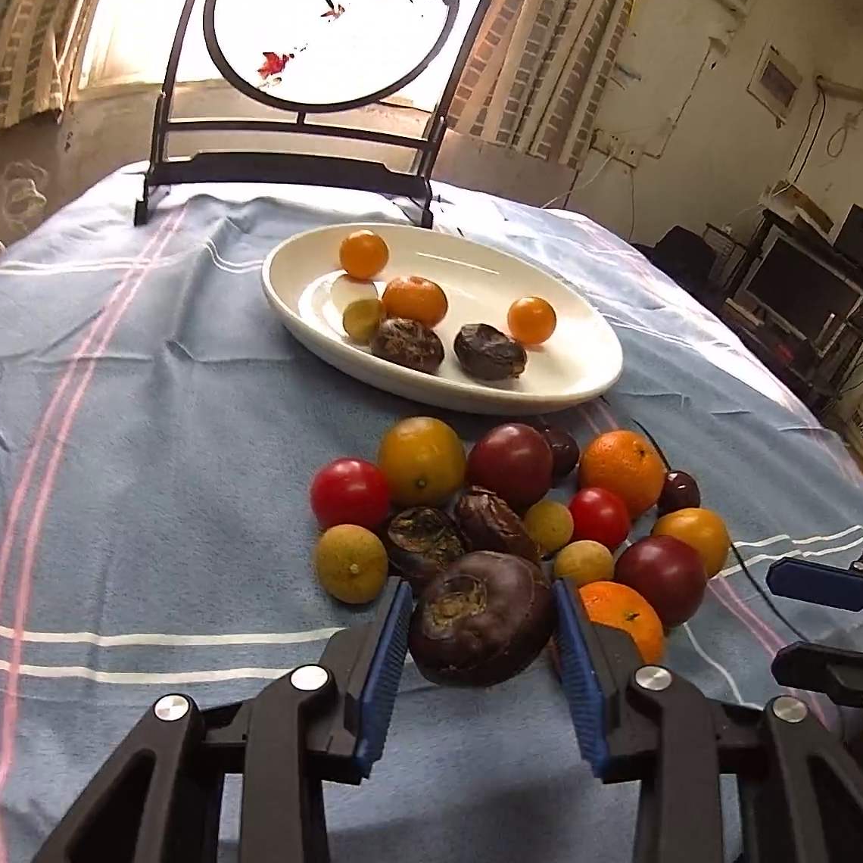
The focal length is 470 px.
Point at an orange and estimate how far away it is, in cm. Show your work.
Position in the image: (621, 462)
Edge pixels: (586, 446), (660, 492)
Size in pixels = √((660 − 586)² + (492 − 446)²) = 87 px
True size ≈ 4.4 cm
Depth = focal length × true size / size in pixels = 470 × 4.4 / 87 = 23.8 cm
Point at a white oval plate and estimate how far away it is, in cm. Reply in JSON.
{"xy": [574, 366], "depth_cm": 32.7}
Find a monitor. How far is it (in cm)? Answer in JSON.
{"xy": [793, 284], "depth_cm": 129.1}
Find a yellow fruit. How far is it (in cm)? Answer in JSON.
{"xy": [347, 558], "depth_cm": 14.8}
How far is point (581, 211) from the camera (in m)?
1.281
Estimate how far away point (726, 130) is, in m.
1.147
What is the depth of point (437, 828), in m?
0.099
